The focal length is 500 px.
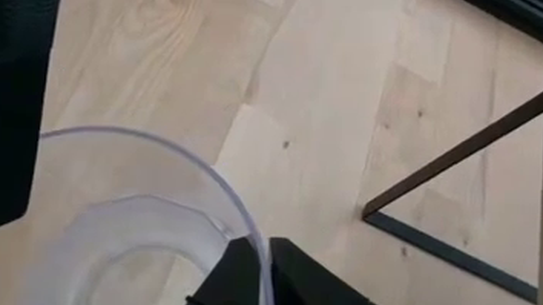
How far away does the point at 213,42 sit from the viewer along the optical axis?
338 mm

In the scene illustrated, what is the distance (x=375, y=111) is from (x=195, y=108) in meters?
0.133

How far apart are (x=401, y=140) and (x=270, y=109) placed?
9.8 centimetres

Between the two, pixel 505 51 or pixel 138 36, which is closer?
pixel 138 36

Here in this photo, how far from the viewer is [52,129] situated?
0.267 metres

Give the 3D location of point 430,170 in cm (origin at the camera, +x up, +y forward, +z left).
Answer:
(-1.0, 26.9, -8.1)

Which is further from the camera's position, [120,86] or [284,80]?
[284,80]

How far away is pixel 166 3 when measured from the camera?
1.110ft

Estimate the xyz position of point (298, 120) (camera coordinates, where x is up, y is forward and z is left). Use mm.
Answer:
(21, 335, -17)

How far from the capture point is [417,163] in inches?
14.07

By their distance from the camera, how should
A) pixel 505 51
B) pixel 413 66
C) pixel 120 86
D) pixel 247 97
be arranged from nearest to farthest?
1. pixel 120 86
2. pixel 247 97
3. pixel 413 66
4. pixel 505 51

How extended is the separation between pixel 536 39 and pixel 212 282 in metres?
0.480

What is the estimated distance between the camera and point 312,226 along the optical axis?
30.3 centimetres

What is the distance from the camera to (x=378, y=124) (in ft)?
1.181

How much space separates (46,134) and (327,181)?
0.567 feet

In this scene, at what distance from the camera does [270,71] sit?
346 mm

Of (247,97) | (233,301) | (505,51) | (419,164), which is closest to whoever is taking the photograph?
(233,301)

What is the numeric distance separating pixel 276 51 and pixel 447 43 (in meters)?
0.159

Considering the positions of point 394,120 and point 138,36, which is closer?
point 138,36

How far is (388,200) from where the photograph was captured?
0.300 meters

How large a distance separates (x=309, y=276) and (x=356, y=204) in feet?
0.798

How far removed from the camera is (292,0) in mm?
385

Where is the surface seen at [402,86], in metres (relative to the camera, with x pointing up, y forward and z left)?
(0.049, 0.387, -0.096)
